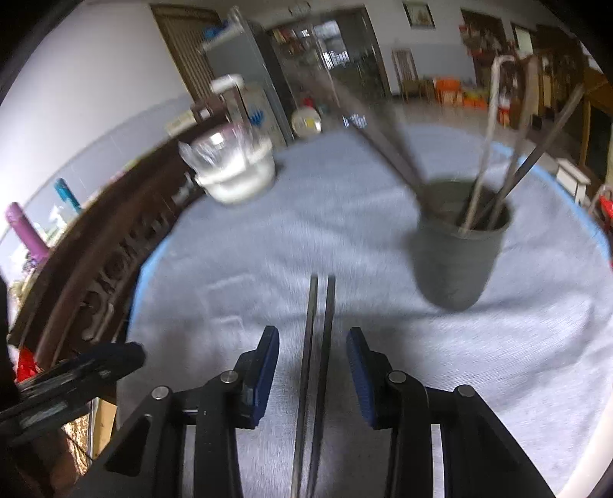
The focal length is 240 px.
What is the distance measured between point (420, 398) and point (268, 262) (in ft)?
0.901

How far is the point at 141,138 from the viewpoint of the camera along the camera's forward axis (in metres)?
1.245

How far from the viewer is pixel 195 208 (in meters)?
0.546

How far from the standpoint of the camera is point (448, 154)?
1.250 feet

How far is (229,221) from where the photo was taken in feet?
1.419

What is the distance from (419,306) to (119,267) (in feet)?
1.837

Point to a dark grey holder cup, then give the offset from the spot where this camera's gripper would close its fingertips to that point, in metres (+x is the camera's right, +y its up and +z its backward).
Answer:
(456,261), offset (0.104, 0.043, -0.017)

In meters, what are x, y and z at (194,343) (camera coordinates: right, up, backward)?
(-0.144, -0.090, -0.258)

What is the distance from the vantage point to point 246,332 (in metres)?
0.249

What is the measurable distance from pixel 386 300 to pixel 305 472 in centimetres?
17.8

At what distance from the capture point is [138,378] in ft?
0.788

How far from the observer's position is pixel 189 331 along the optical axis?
27.4 cm

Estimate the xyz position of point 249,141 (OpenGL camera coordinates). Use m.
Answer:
(-0.118, 0.250, -0.400)

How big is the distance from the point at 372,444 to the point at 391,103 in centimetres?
444.8

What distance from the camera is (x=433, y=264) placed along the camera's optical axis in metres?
0.166

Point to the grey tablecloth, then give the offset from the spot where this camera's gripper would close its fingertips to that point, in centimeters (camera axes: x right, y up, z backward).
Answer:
[249, 268], offset (-8.5, 3.9, -19.0)

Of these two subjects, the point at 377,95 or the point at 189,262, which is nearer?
the point at 189,262

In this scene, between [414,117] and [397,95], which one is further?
[397,95]

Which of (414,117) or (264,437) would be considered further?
(414,117)
